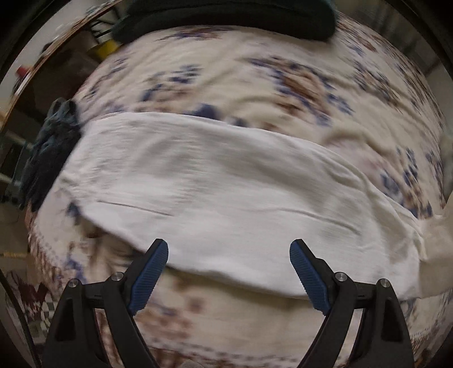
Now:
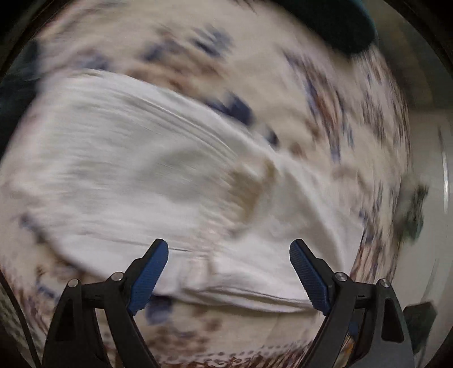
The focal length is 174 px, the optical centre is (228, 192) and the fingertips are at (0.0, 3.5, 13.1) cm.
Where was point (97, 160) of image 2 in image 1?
[112, 158]
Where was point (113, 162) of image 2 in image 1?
[121, 158]
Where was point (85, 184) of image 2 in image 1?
[104, 172]
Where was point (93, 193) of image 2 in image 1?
[109, 177]
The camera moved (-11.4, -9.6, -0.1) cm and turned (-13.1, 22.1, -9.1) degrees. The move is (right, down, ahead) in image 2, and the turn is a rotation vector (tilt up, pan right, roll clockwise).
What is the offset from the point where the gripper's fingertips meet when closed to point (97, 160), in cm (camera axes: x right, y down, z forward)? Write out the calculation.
In image 1: (112, 158)
Lens distortion: too large to triangulate
Depth ≈ 12.0 cm
Right of the camera ≈ -11.7 cm
Down from the camera ≈ -2.8 cm
From the fingertips = (right, down, depth) - fingertips = (-11.7, -2.8, 12.0) - (0.0, 3.5, 13.1) = (-11.7, -6.3, -1.1) cm
Between the fingers? no
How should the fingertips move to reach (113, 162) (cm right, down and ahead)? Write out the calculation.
In image 1: (121, 158)
Lens distortion: too large to triangulate
Depth ≈ 12.7 cm
Right of the camera ≈ -10.2 cm
Down from the camera ≈ -2.6 cm
From the fingertips = (right, down, depth) - fingertips = (-10.2, -2.6, 12.7) - (0.0, 3.5, 13.1) = (-10.2, -6.1, -0.4) cm
Between the fingers? no
